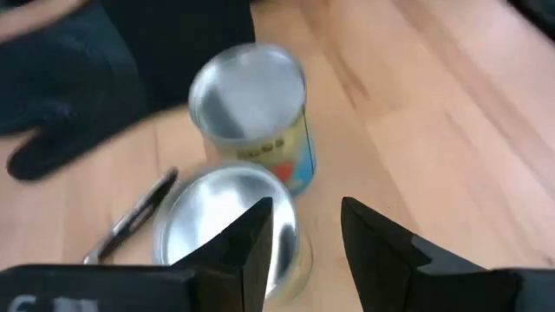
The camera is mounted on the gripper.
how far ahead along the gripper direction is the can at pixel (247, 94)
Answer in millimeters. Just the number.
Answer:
66
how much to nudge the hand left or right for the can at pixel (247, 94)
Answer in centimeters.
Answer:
2.9 to the left
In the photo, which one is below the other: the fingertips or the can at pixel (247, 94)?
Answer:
the fingertips
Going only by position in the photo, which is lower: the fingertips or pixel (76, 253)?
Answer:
pixel (76, 253)
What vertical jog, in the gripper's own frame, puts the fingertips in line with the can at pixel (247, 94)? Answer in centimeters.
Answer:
3.6 up
